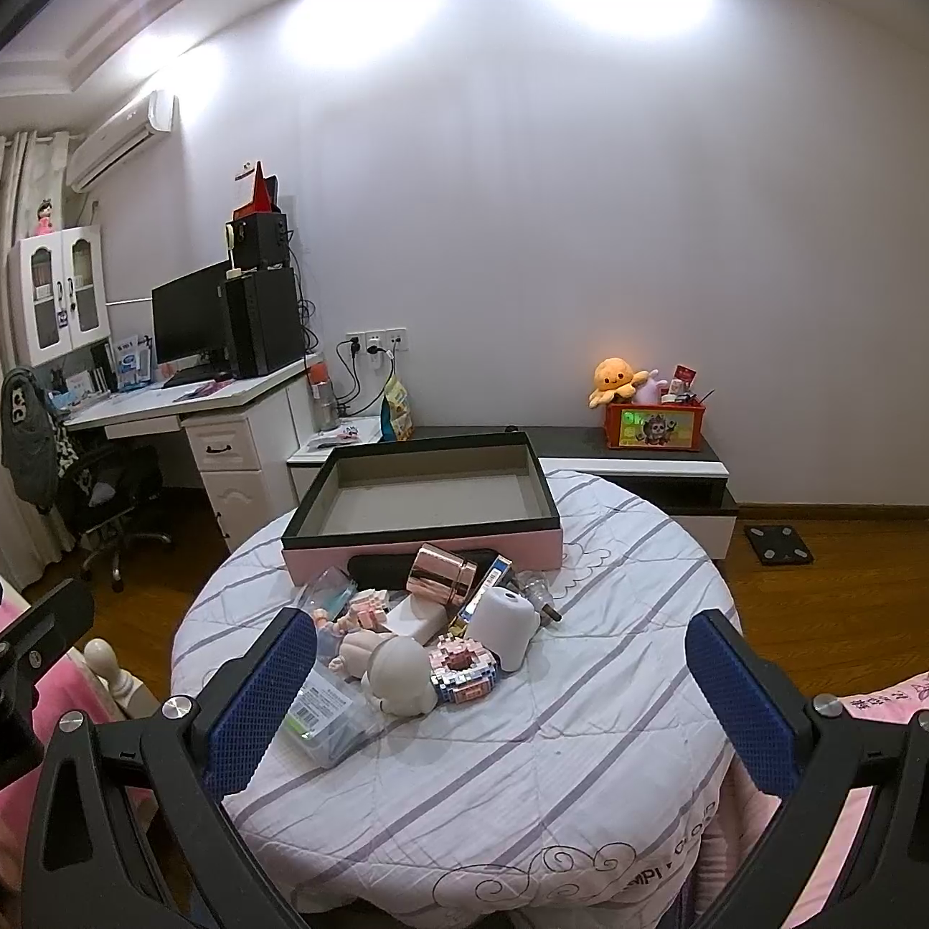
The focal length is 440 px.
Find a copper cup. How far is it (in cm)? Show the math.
Location: (440, 577)
Endpoints: (413, 566), (471, 588)
Apparent span = sqrt((471 - 413)**2 + (588 - 566)**2) = 62 px
True span ~ 5.2 cm
Distance from the camera = focal length * true span / apparent span = 440 * 5.2 / 62 = 36.9 cm
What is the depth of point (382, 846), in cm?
19.6
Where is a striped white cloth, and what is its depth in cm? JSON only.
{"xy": [560, 800], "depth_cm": 22.4}
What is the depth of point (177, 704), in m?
0.061
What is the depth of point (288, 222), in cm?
136.6
